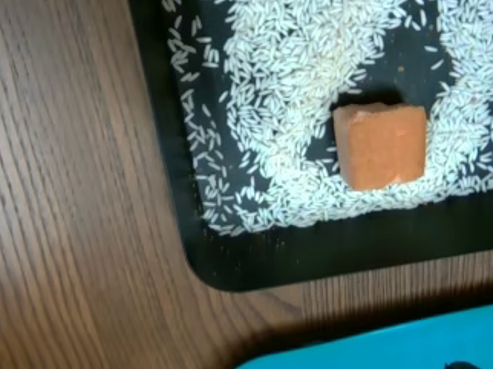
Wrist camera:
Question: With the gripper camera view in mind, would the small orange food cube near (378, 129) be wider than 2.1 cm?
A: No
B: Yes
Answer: B: Yes

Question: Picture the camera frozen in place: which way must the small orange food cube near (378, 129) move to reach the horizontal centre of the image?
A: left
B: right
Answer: A: left

